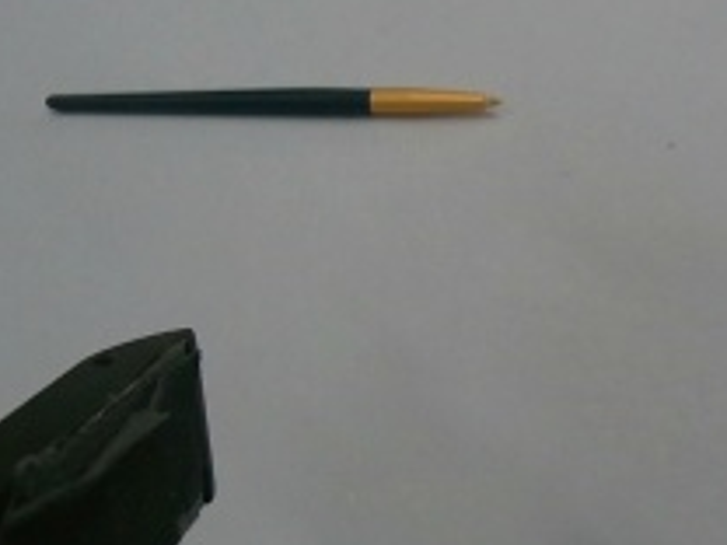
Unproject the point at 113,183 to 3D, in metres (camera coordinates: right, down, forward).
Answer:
(-0.074, -0.026, 0.248)

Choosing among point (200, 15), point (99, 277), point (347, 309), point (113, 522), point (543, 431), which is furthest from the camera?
point (200, 15)

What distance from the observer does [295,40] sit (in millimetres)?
280

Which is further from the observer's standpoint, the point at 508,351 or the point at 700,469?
the point at 508,351

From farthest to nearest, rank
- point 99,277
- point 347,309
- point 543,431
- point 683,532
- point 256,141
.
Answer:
point 256,141 → point 99,277 → point 347,309 → point 543,431 → point 683,532

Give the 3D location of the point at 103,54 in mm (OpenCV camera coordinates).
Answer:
(-89, -76, 294)

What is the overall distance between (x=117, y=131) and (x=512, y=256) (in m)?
0.139

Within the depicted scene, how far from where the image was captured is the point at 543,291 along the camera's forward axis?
0.632 feet

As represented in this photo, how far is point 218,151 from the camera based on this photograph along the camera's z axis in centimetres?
24.8

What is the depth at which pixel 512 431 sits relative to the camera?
0.171m

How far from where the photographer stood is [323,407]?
18.5cm

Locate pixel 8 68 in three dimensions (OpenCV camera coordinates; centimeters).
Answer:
(-12.2, -7.1, 29.8)

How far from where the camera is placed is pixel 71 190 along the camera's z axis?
0.250 m

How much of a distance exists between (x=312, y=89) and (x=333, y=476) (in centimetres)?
13.0

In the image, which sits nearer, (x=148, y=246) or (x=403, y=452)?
(x=403, y=452)

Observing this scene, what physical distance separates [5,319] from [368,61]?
5.34 inches

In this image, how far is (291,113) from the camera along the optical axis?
0.823 feet

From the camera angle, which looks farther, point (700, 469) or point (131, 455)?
point (700, 469)

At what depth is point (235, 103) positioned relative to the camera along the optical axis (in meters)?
0.256

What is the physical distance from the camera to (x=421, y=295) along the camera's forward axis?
0.199 m

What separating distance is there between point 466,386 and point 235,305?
67 millimetres

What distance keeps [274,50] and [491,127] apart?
88mm

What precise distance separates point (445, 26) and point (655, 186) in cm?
10.3
